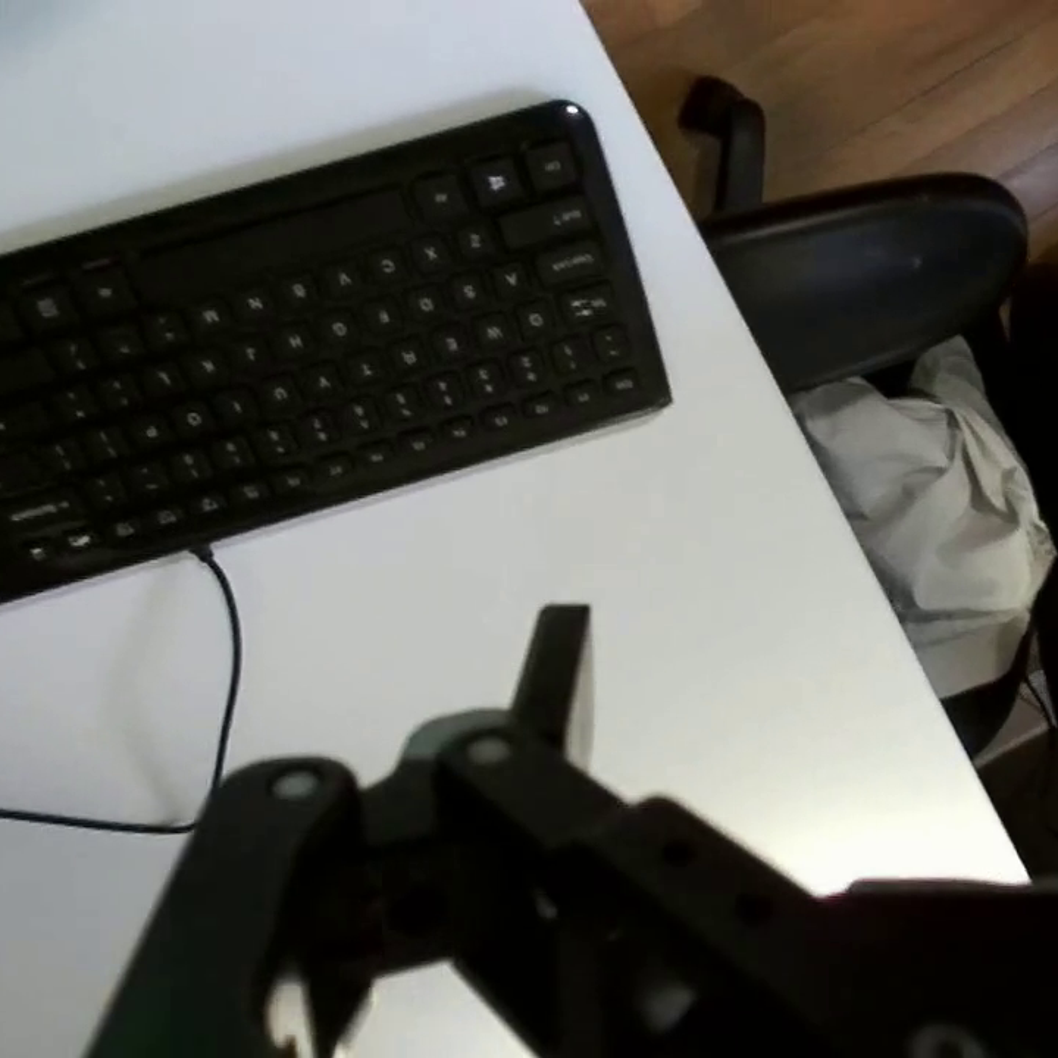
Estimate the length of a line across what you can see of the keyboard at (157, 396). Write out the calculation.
True size ~ 13.6 cm
Opposite edges: (110, 227), (199, 542)
Apparent size = sqrt((199 - 110)**2 + (542 - 227)**2) = 327 px
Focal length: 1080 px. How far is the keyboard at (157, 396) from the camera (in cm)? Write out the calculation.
Distance = focal length * true size / apparent size = 1080 * 13.6 / 327 = 44.9 cm
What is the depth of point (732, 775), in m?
0.59
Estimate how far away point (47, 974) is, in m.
0.58
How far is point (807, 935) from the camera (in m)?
0.08
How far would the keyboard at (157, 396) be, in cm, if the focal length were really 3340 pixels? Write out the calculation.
Distance = focal length * true size / apparent size = 3340 * 13.6 / 327 = 138.9 cm
